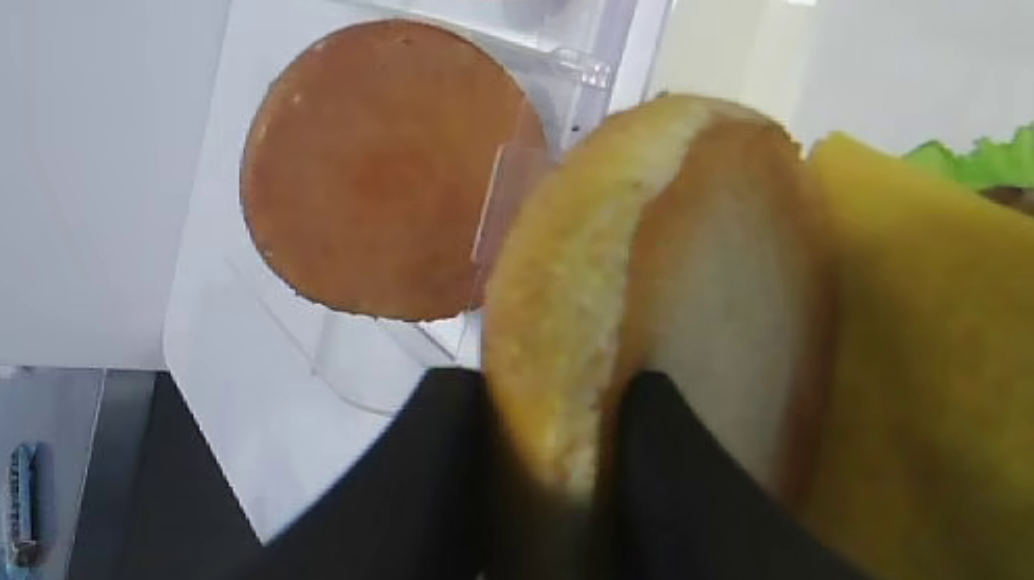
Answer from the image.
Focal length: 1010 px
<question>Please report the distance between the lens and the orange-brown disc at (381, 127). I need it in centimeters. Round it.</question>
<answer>roughly 29 centimeters</answer>
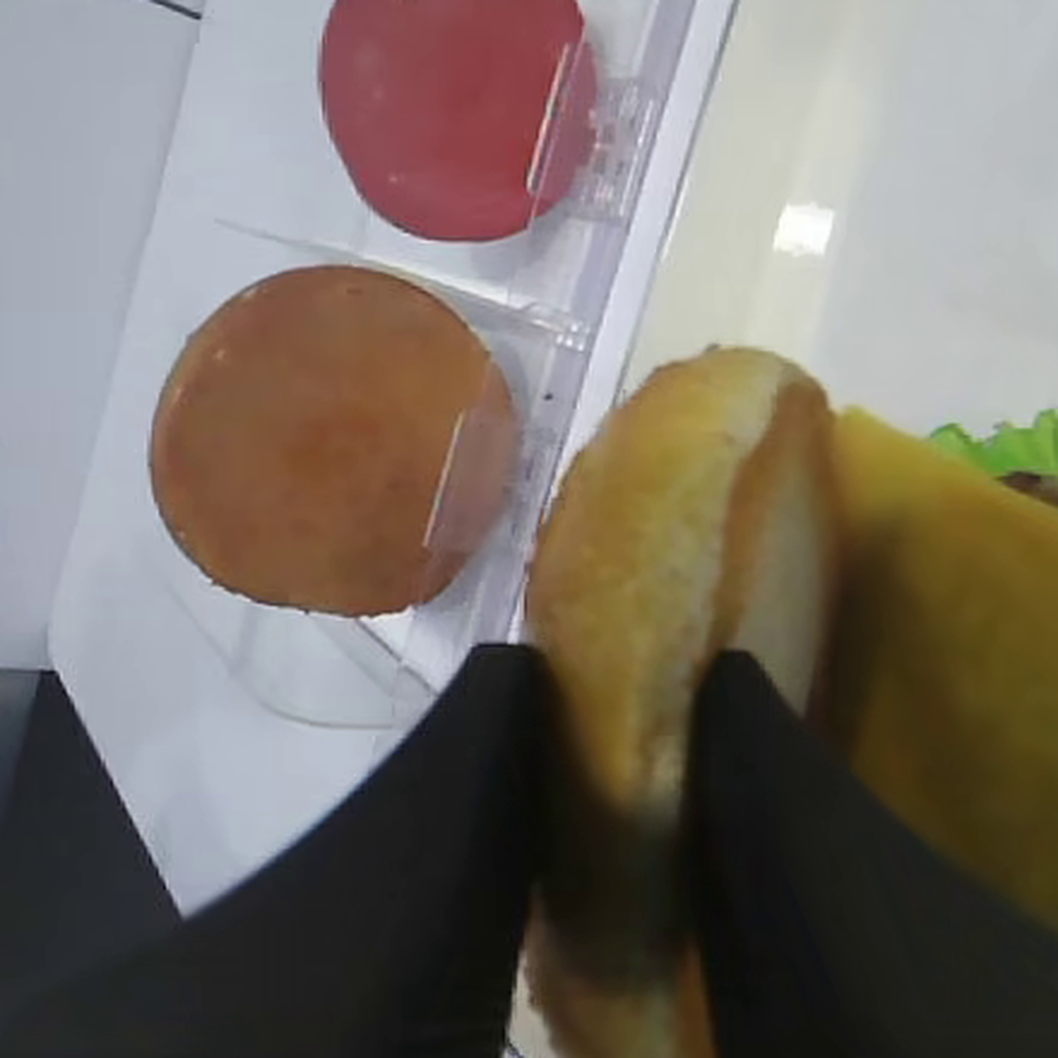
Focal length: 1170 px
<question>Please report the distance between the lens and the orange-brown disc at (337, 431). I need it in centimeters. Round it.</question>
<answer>roughly 29 centimeters</answer>
